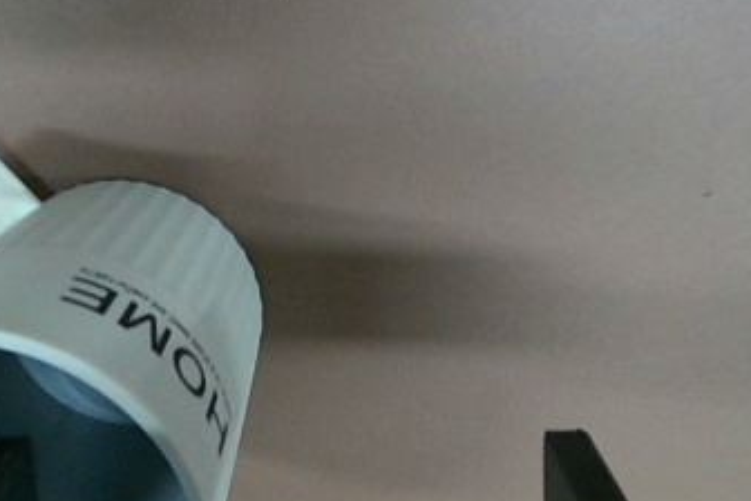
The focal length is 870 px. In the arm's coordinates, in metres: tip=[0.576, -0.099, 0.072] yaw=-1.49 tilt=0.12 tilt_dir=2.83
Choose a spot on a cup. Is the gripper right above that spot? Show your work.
Cup: at (92, 334)
Where the gripper would land: (319, 290)
Error right in the image ≈ -0.034 m
Error up in the image ≈ 0.027 m, after correcting for the viewing angle (in raw pixels, the point is below the landing spot)
Image right, in the arm's axes = (cos(yaw), sin(yaw)) = (cos(-1.49), sin(-1.49)) = (0.081, -0.997)
Image up, in the arm's axes = (-sin(yaw), cos(yaw)) = (0.997, 0.081)
Move = error right × image right + error up × image up = -0.034 × (0.081, -0.997) + 0.027 × (0.997, 0.081) = (0.024, 0.036) m
New position = tip + move = (0.576, -0.099) + (0.024, 0.036) = (0.600, -0.063) m
Length of the move = √(0.024² + 0.036²) = 0.043 m
Lined up (within 0.02 m)? 0.043 ≥ 0.02, so no
